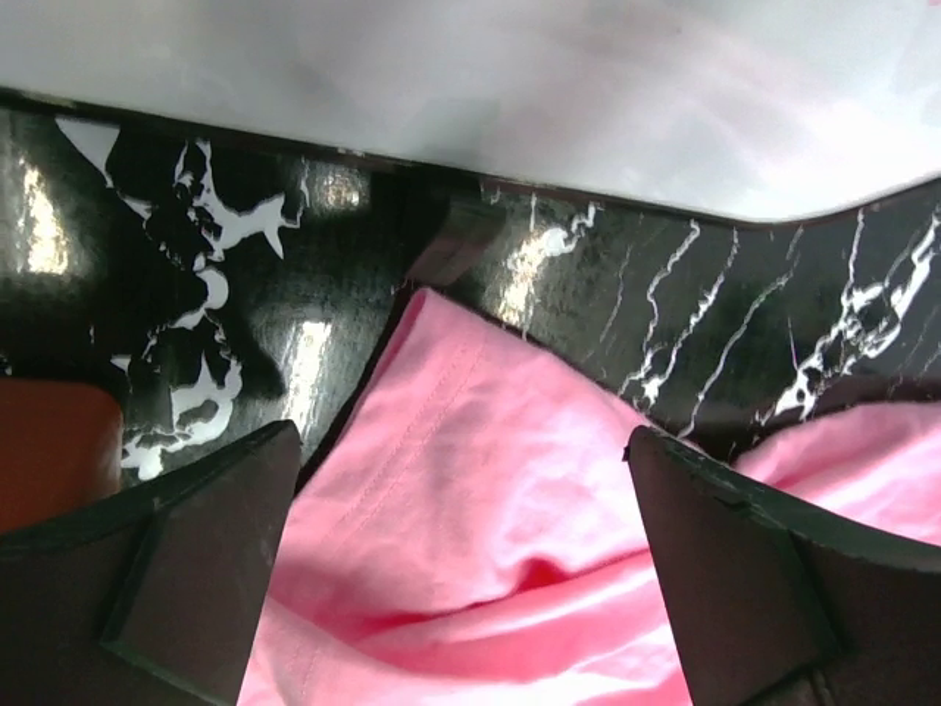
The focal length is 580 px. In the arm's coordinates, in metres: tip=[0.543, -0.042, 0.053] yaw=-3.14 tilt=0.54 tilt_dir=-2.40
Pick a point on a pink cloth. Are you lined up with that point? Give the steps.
Pink cloth: pixel (465, 562)
Where the gripper would land: (441, 398)
Error right in the image ≈ 0.004 m
Error up in the image ≈ -0.058 m
Image right, in the arm's axes = (cos(yaw), sin(yaw)) = (cos(-3.14), sin(-3.14)) = (-1.000, -0.002)
Image up, in the arm's axes = (-sin(yaw), cos(yaw)) = (0.002, -1.000)
Move = error right · image right + error up · image up = 0.004 · (-1.000, -0.002) + (-0.058) · (0.002, -1.000) = (-0.004, 0.058) m
Goal = tip + move = (0.543, -0.042) + (-0.004, 0.058) = (0.539, 0.016) m
Distance to move = √((-0.004)² + 0.058²) = 0.058 m
Lined up (within 0.02 m)? 0.058 ≥ 0.02, so no
